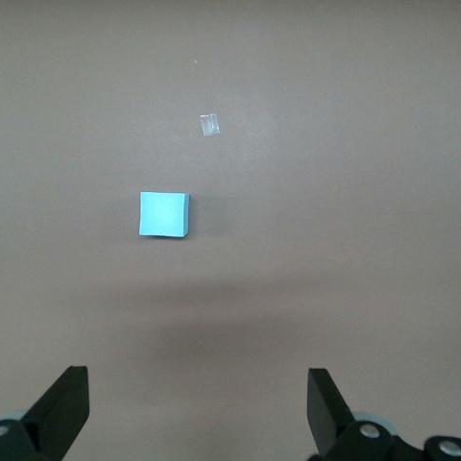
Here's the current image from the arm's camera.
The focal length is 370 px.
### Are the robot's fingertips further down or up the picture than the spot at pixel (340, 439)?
Up

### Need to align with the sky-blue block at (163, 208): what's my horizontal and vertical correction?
Left: 7.4 centimeters, up: 6.7 centimeters

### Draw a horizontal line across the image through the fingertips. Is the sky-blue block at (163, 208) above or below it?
Above

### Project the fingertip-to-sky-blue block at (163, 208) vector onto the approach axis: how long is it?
36.7 centimeters

